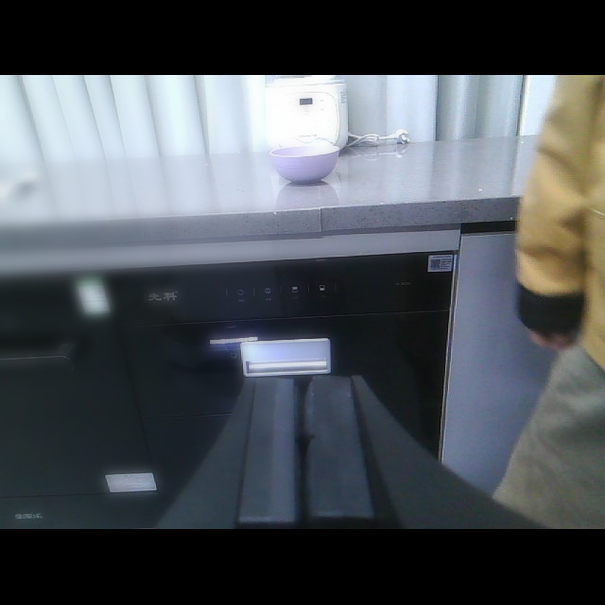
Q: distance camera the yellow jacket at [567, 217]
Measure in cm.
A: 52.0
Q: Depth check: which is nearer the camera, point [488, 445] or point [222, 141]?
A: point [488, 445]
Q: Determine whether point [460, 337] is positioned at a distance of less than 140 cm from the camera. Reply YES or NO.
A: YES.
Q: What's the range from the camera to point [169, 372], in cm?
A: 88.6
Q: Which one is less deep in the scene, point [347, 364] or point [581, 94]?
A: point [581, 94]
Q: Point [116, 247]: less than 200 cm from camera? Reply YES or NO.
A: YES.
